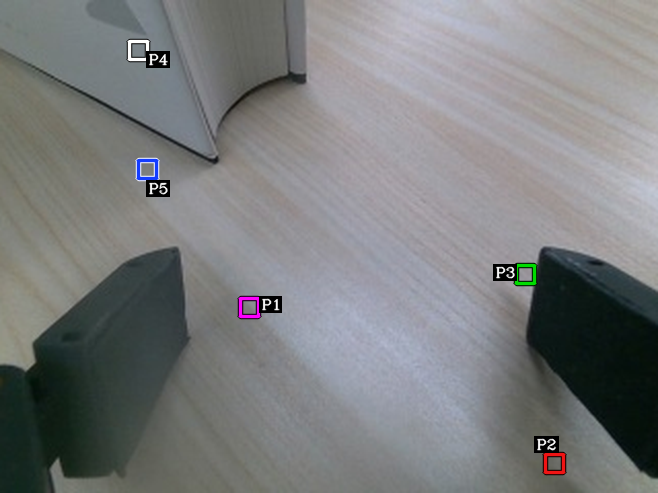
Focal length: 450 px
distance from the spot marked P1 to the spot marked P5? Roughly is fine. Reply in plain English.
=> That's roughly 2 in.
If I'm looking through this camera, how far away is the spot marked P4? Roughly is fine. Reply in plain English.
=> Approximately 4 in.
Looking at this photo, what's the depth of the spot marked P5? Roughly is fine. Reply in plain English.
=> 5 in from the camera.
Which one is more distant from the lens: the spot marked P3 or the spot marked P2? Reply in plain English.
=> Looks like the spot marked P3.
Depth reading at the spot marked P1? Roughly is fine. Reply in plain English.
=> Close to 4 in.
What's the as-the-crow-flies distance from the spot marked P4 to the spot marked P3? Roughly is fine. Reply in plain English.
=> About 4 in, straight-line.
